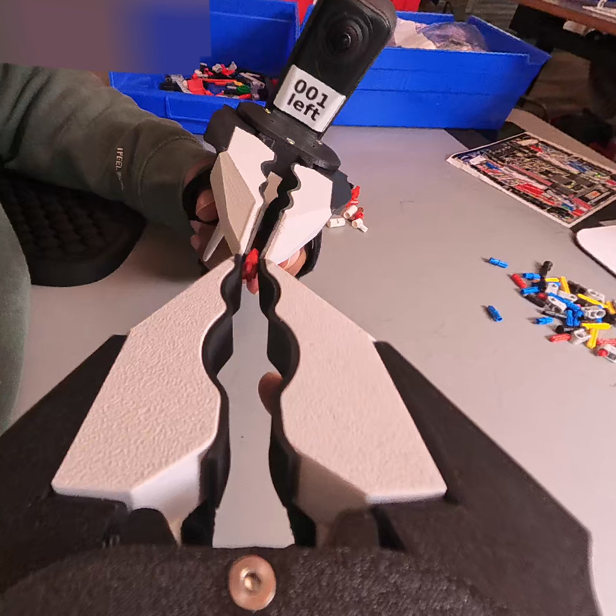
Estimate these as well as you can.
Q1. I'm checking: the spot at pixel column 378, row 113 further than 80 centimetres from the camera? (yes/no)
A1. No

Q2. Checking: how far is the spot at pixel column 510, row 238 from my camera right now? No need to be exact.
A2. ~44 centimetres

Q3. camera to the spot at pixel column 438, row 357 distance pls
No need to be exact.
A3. ~31 centimetres

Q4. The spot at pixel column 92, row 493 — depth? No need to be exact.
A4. ~6 centimetres

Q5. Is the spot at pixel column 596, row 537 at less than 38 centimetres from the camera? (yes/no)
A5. Yes

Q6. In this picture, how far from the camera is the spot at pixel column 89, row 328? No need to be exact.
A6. ~27 centimetres

